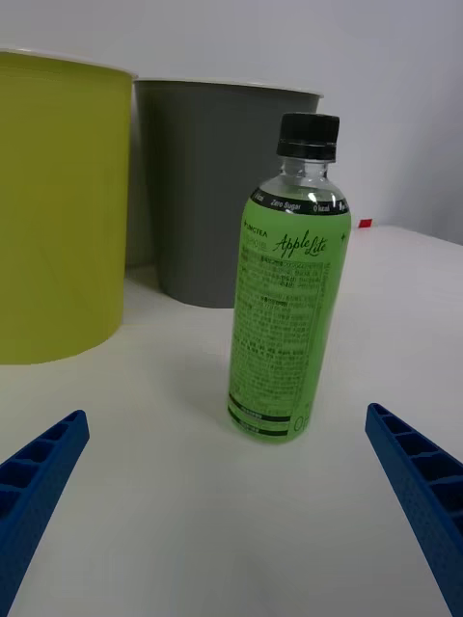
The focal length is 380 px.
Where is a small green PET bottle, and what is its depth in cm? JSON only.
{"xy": [287, 288], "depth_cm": 20.9}
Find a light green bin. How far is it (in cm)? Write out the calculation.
Pixel: (59, 207)
Edge pixels: (67, 61), (67, 357)
Span in pixels = 357 - 61 = 296 px
Actual span: about 22.7 cm
Depth = focal length * actual span / span in pixels = 380 * 22.7 / 296 = 29.1 cm
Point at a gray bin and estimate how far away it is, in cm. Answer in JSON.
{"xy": [211, 188], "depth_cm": 37.5}
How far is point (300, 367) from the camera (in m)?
0.235
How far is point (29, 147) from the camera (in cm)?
24.6
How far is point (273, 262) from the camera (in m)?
0.205
